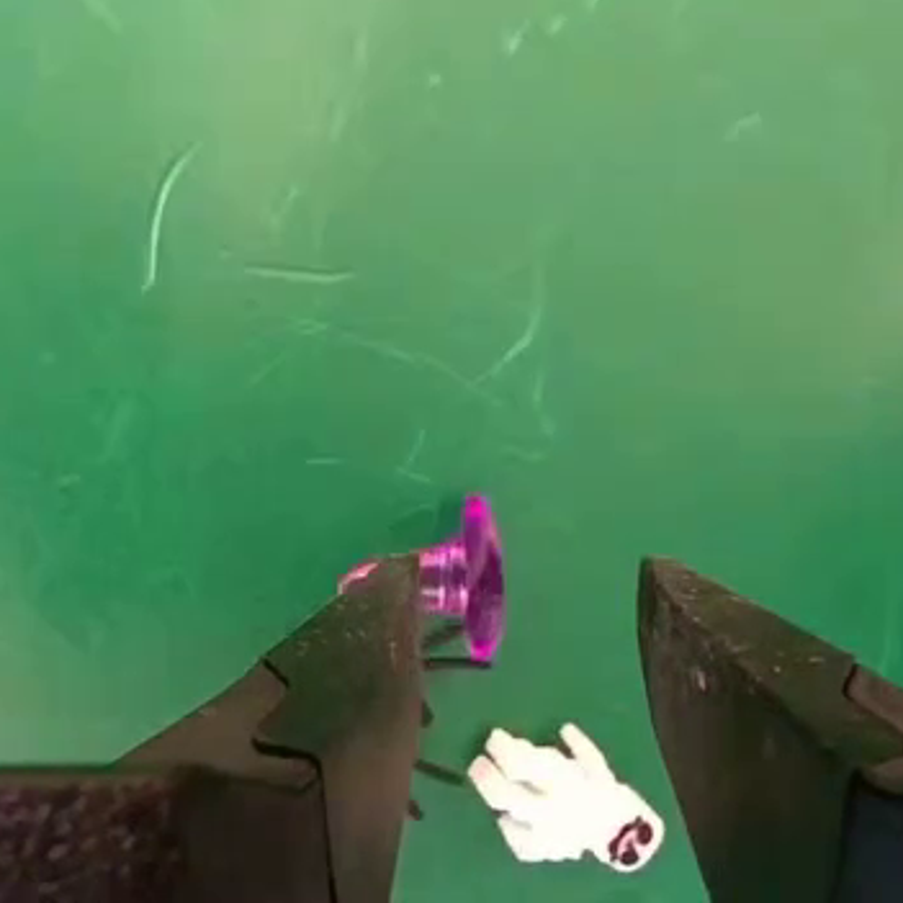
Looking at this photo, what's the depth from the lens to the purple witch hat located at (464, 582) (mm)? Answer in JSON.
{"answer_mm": 117}
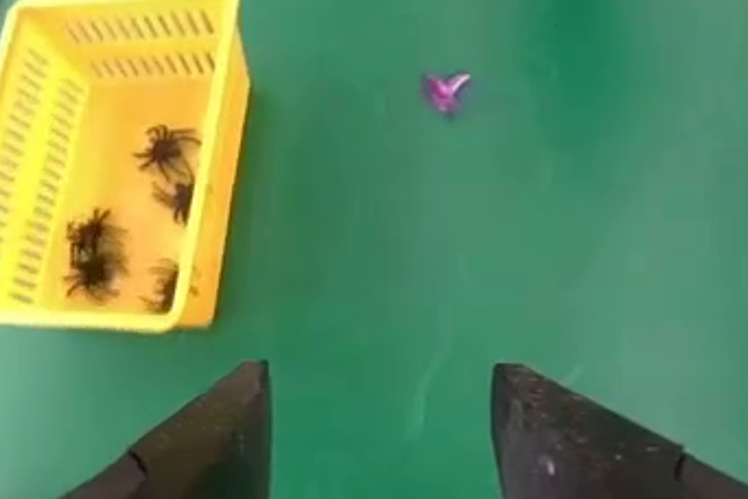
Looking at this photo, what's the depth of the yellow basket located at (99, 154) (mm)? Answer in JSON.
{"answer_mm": 353}
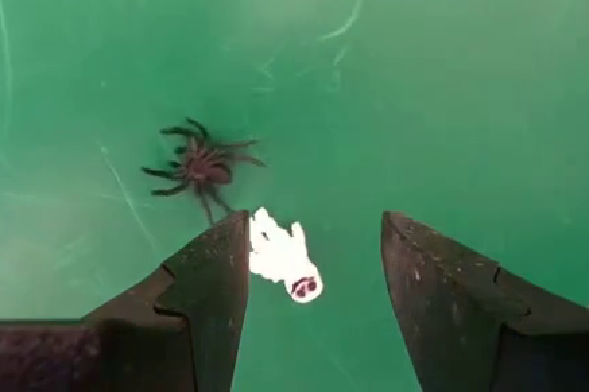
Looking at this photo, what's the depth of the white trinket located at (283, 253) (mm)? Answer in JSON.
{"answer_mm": 145}
